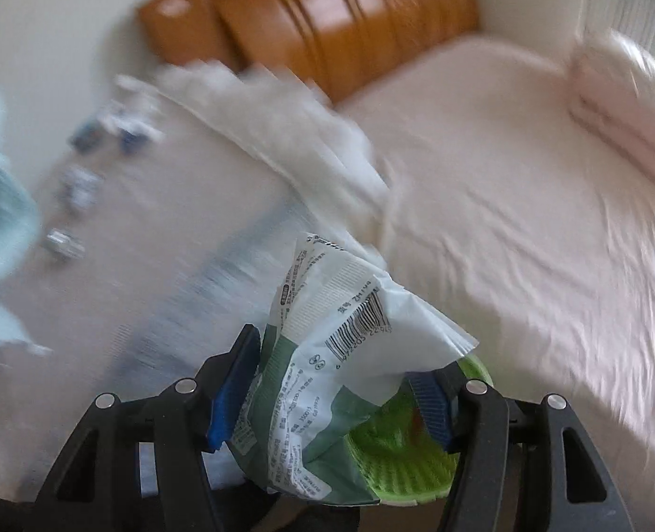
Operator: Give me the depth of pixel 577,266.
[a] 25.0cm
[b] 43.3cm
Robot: b
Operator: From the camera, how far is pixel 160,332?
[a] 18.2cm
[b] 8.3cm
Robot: a
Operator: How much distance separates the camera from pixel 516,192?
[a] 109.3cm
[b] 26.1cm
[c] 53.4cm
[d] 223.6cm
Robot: c
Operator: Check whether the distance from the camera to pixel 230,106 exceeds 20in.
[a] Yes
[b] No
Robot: b
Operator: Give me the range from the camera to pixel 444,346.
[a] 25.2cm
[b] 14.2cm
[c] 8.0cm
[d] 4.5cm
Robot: c
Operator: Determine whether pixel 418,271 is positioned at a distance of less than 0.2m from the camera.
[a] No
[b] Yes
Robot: a
